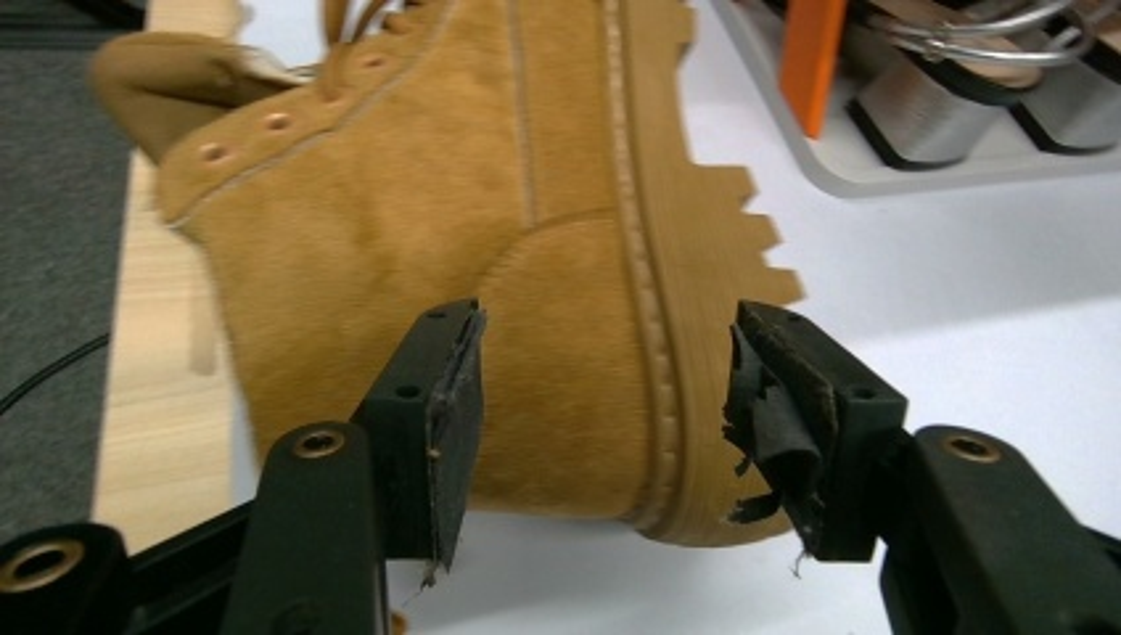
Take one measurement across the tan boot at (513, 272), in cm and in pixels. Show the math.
Actual span ≈ 12.8 cm
Edge pixels: (212, 272), (783, 272)
Apparent span = 783 - 212 = 571 px
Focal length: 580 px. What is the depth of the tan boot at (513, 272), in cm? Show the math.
Distance from the camera = focal length · actual span / apparent span = 580 · 12.8 / 571 = 13.0 cm
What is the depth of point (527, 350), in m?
0.122
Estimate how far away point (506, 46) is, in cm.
15.7
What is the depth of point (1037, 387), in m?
0.258
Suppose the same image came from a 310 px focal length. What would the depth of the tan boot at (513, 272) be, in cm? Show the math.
Distance from the camera = focal length · actual span / apparent span = 310 · 12.8 / 571 = 6.9 cm
